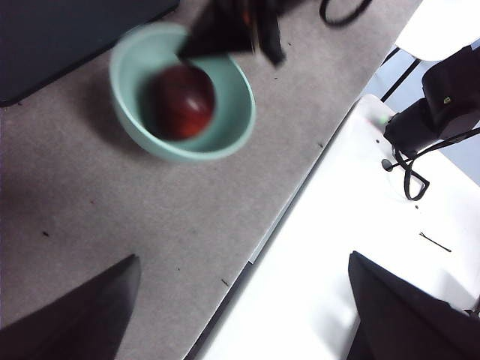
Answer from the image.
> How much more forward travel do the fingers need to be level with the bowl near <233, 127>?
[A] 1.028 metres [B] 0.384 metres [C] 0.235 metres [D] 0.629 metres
C
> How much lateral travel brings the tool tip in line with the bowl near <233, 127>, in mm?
left 13 millimetres
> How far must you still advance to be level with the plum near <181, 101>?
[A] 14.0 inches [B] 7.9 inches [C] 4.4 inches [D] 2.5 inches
B
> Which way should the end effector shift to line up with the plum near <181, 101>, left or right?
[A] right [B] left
B
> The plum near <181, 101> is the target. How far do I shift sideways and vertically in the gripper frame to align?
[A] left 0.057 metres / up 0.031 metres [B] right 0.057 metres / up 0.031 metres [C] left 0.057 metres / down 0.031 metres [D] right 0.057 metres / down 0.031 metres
A
